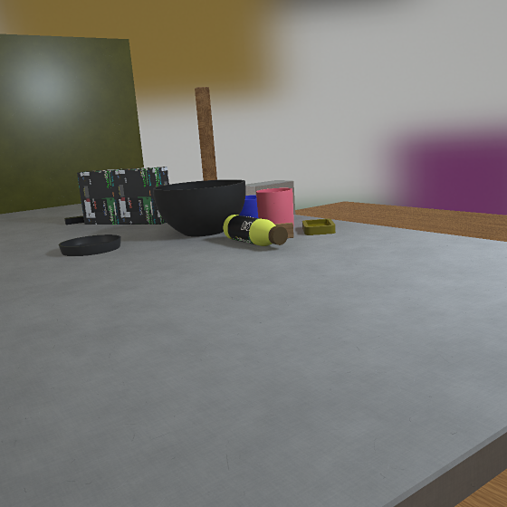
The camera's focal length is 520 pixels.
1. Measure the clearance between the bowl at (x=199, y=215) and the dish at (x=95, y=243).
8.9 cm
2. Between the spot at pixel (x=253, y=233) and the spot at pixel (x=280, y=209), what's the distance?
16.8 cm
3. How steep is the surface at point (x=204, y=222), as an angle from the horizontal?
54°
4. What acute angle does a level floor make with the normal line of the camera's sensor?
13°
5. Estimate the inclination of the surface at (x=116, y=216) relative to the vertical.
0°
